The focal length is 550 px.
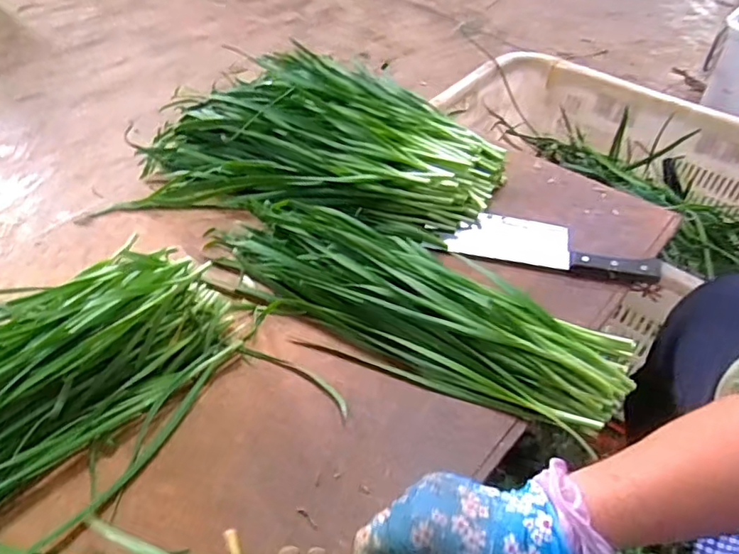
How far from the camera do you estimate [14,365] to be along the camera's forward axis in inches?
18.51

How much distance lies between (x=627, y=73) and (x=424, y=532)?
72.28 inches

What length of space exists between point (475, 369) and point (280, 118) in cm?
42.8

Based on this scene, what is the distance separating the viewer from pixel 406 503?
35.5 cm

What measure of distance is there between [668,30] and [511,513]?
2115 mm

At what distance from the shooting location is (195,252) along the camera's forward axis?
2.179 feet

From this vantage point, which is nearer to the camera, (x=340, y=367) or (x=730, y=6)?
(x=340, y=367)

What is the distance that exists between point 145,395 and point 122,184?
3.061 ft

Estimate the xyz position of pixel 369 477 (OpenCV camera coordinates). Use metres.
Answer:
(-0.001, 0.176, 0.485)

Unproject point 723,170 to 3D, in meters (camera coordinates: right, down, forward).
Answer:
(0.603, -0.183, 1.004)

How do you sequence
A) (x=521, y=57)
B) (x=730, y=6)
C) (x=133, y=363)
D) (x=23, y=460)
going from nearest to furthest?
1. (x=23, y=460)
2. (x=133, y=363)
3. (x=521, y=57)
4. (x=730, y=6)

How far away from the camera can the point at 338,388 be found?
0.549 m

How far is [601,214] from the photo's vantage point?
0.745 m

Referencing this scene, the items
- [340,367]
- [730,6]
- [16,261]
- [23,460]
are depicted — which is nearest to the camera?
[23,460]

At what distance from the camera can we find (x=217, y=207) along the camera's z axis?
0.713m

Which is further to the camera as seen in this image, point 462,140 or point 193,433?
point 462,140

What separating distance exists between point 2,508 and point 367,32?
175.5 cm

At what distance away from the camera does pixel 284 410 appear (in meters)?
0.526

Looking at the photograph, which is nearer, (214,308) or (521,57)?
(214,308)

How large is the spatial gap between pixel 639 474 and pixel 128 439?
1.342 ft

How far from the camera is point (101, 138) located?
140.9 cm

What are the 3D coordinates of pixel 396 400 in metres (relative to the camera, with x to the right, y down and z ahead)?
(0.026, 0.120, 0.544)

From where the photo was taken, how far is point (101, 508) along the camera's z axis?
0.439 m
